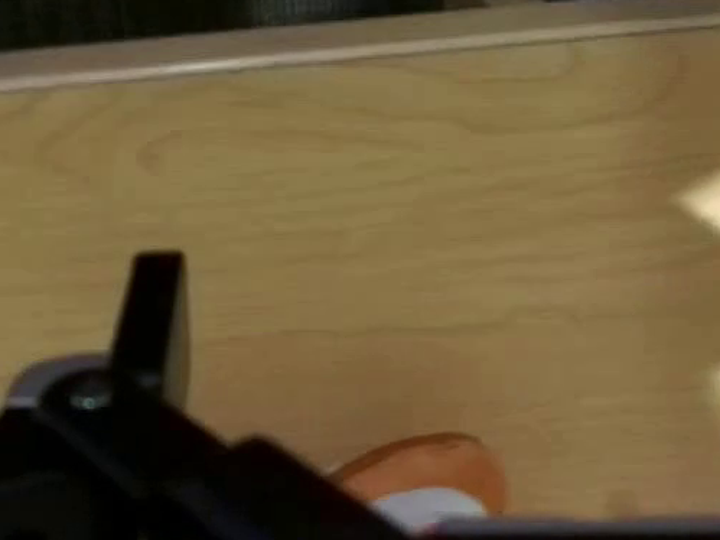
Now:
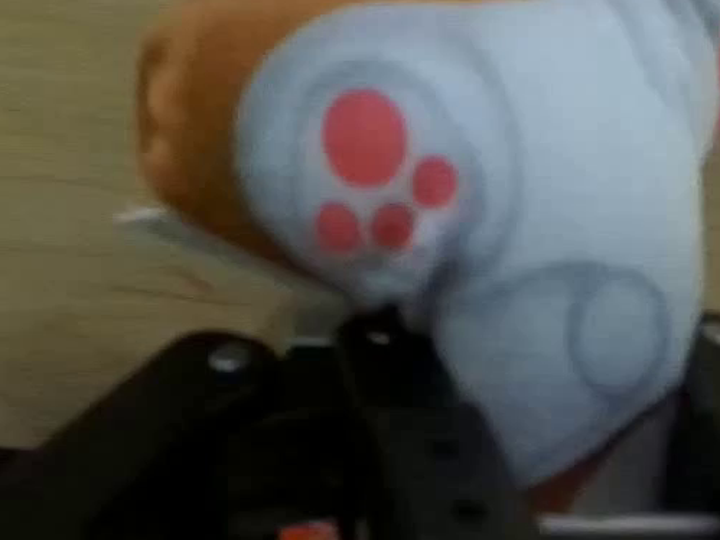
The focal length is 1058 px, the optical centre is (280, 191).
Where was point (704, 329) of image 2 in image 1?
on the gripper
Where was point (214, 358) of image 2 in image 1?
on the gripper
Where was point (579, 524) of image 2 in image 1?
on the gripper
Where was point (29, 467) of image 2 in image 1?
on the gripper
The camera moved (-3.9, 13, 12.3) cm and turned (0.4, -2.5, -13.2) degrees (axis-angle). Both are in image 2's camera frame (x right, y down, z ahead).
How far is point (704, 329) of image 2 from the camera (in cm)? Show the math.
Same point in image 1: it moves with the camera, so can't triangulate
Depth by eye ~ 13.2 cm
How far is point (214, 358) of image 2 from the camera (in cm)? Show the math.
Same point in image 1: it moves with the camera, so can't triangulate
Depth by eye ~ 11.9 cm
